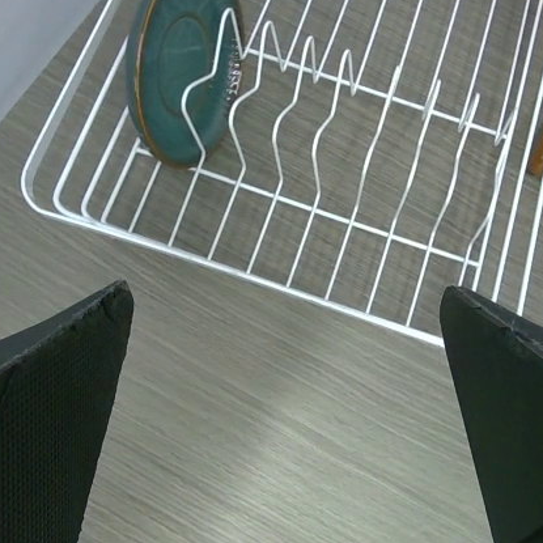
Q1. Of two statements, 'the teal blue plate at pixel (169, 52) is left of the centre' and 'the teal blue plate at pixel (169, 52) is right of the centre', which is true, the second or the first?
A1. the first

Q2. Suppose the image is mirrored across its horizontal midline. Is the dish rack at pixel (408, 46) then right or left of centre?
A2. right

